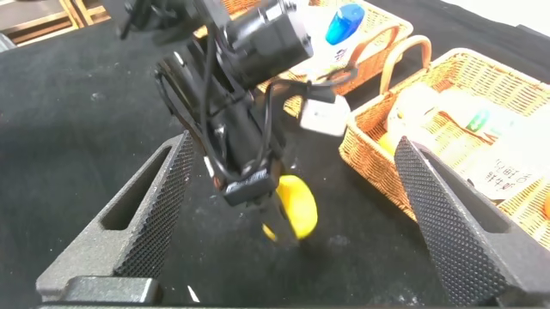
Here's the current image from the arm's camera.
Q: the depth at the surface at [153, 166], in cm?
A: Around 10.2cm.
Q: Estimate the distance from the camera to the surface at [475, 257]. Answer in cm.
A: Around 7.5cm.
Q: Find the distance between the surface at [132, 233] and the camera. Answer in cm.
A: Around 7.7cm.
